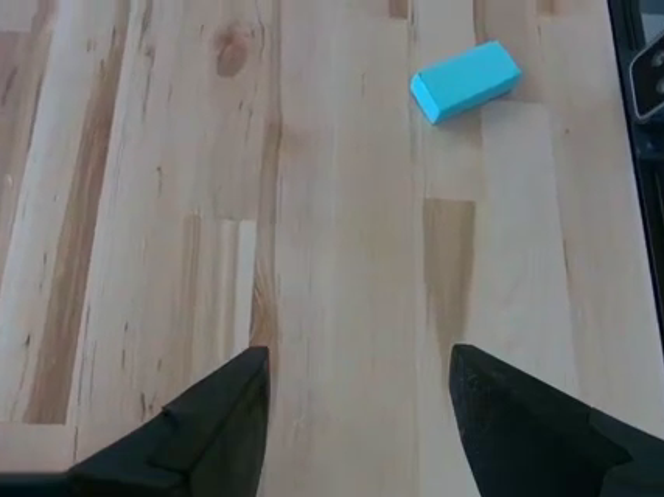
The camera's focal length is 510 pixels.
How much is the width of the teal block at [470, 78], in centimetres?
3.2 cm
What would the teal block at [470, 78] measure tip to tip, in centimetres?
6.5 cm
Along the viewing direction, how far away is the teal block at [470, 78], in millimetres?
301 mm
